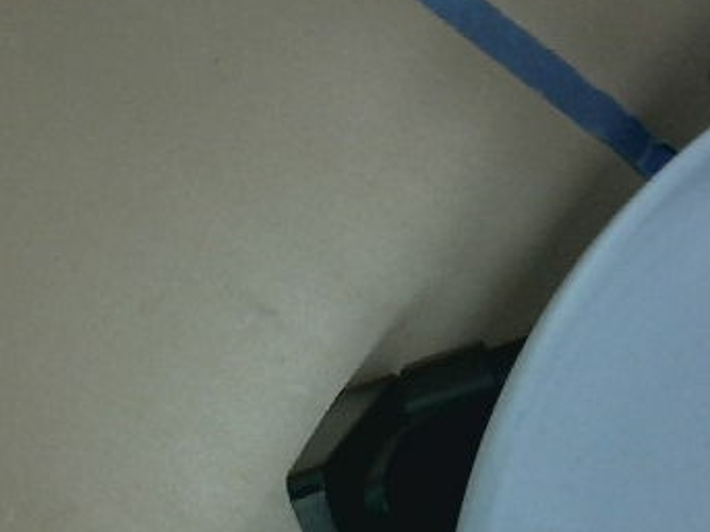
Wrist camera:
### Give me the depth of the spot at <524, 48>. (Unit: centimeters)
23.6 centimeters

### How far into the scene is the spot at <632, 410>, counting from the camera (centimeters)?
17.7 centimeters

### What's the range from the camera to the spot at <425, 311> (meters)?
0.244 meters

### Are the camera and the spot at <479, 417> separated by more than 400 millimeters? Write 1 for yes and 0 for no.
0

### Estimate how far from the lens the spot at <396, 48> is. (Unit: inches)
9.4 inches

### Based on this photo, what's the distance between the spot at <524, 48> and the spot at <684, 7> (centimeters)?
3.8 centimeters

